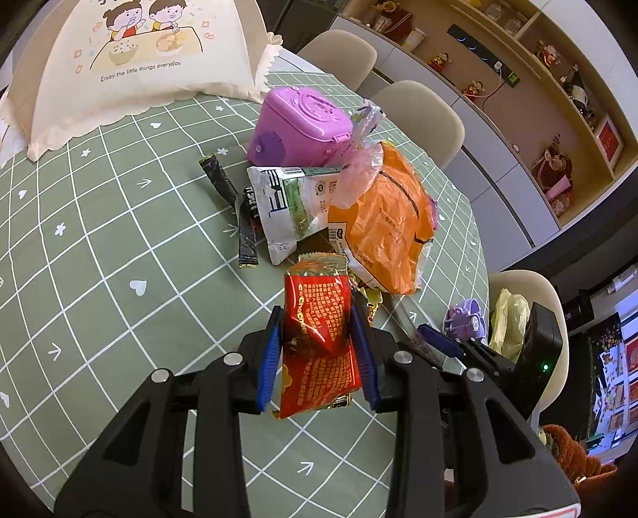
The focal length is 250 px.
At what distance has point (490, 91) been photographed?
863mm

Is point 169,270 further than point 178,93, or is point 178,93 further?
point 178,93

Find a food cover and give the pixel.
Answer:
(136, 60)

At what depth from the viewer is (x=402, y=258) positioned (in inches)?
8.96

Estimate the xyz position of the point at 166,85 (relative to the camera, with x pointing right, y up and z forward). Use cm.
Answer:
(-20.6, 23.3, 22.8)

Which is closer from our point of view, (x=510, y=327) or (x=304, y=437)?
(x=304, y=437)

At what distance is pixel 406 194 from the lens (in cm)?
21.9

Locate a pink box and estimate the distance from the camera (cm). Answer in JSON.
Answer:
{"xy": [299, 124], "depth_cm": 19.3}

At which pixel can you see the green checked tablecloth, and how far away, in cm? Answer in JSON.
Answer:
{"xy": [120, 247], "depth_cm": 15.7}

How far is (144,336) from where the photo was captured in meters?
0.139

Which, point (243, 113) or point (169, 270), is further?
point (243, 113)

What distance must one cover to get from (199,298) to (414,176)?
0.752 feet

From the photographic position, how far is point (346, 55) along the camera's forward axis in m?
0.863

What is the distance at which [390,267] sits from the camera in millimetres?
216

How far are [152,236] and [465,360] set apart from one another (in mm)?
335

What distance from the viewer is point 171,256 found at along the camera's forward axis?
177mm

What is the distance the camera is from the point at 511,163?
834 mm

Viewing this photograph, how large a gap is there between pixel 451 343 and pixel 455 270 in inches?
6.73

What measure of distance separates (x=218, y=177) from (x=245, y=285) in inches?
4.13

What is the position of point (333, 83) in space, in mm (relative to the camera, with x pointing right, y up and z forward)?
(44, 457, 538)

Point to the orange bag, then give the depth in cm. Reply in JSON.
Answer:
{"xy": [383, 223], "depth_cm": 20.2}
